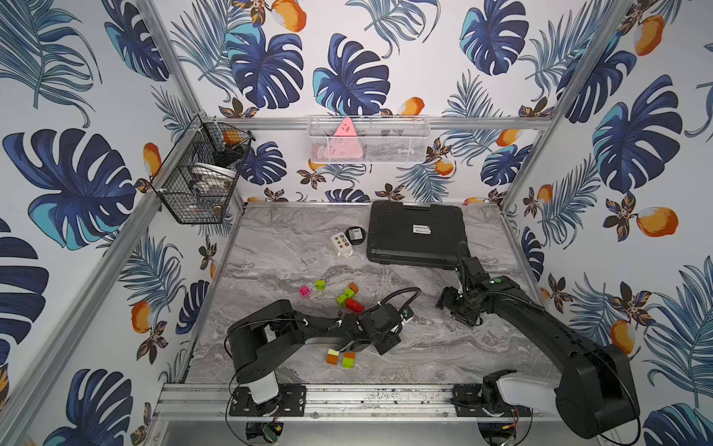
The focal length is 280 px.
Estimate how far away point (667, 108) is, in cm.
60.1
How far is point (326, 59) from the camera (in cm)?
81.3
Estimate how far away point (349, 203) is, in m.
1.29
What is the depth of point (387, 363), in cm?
83.0
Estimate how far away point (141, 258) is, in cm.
70.7
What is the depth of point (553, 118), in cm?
92.9
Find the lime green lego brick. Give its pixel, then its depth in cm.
(348, 363), 80.8 cm
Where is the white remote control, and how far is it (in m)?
(341, 245), 1.058 m
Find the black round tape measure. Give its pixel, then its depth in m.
(355, 235), 1.113 m
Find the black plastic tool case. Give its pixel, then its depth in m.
(395, 233), 1.052 m
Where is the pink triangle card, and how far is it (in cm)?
(344, 145), 92.5 cm
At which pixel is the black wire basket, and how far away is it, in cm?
(195, 183), 85.7 cm
